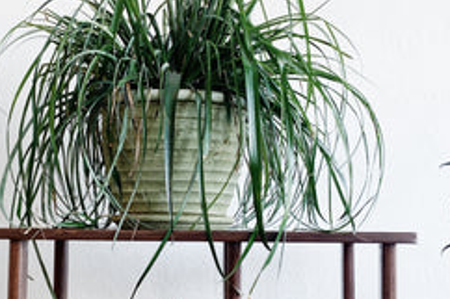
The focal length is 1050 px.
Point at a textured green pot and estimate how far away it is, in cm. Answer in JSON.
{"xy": [185, 168], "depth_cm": 143.6}
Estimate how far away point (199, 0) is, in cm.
143.4
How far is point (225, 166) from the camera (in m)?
1.460
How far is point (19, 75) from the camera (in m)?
1.862
